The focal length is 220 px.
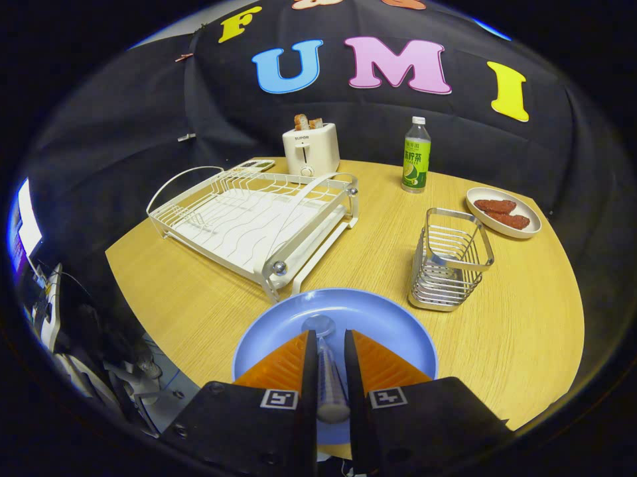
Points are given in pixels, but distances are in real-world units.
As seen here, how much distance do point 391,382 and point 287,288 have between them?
0.733ft

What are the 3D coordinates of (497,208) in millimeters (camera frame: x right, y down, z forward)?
(395, -83, 356)

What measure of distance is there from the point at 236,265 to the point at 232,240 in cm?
14.6

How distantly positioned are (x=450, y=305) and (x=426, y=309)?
31 mm

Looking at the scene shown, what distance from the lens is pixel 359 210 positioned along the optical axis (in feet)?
1.406

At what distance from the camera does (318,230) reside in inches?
13.98

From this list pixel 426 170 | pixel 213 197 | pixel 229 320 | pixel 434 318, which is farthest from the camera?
pixel 213 197

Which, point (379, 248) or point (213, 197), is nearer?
point (379, 248)

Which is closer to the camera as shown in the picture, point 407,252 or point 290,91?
point 407,252

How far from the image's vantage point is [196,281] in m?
0.318

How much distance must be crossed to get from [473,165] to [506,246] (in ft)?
1.489

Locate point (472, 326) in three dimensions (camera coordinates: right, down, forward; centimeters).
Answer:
(18.0, 11.8, 18.7)

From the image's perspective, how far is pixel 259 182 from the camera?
62.5 cm

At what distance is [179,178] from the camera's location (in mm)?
865

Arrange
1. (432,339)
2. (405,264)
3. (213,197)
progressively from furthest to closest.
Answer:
(213,197), (405,264), (432,339)

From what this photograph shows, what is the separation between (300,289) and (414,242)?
19.8 centimetres

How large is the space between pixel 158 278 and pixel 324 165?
47.5cm

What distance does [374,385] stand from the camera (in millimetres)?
72

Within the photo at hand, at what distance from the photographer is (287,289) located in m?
0.283

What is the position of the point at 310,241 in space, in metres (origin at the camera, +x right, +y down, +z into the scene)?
(-0.013, 0.005, 0.336)

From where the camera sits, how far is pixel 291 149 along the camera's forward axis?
48.7cm

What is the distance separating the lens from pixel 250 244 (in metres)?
0.368

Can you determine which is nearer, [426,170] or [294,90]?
[426,170]
